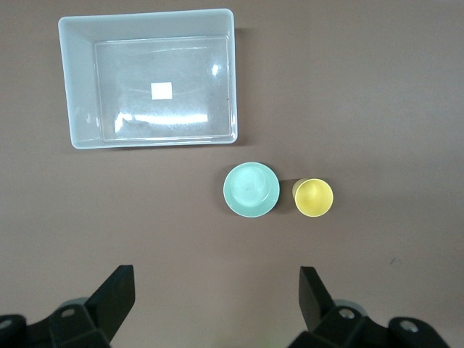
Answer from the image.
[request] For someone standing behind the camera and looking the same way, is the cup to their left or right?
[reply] right
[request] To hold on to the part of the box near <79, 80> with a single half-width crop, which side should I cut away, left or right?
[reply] right
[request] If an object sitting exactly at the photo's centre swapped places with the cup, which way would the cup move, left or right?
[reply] left
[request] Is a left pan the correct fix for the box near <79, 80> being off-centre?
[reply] yes
